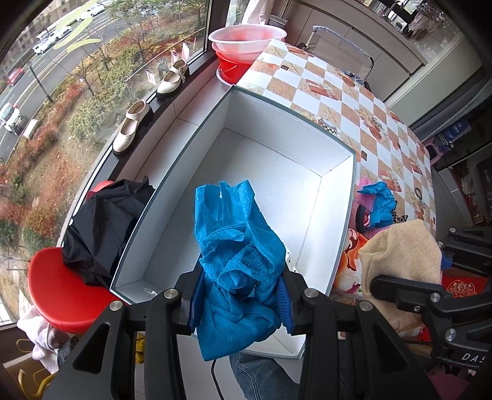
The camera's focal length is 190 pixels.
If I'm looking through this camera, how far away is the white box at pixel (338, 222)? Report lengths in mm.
It's roughly 216 millimetres from the lens.
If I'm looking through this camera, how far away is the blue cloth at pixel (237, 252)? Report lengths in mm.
It's roughly 95 millimetres from the lens.
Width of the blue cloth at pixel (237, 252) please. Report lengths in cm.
I'd put it at 4.2 centimetres.
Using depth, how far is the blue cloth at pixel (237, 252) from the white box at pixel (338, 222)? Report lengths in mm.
It comes to 174 millimetres.
